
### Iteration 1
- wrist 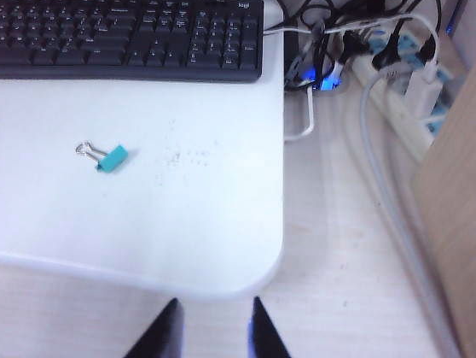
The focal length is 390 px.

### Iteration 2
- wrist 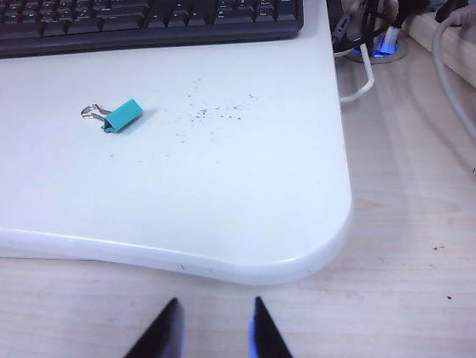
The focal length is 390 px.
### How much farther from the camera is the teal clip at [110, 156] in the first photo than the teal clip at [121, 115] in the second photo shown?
0.070 m.

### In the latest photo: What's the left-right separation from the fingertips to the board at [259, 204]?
0.009 m right.

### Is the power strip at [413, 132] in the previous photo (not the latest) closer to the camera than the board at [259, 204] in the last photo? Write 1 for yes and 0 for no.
0

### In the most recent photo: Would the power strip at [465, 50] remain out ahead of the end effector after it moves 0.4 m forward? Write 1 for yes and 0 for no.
0

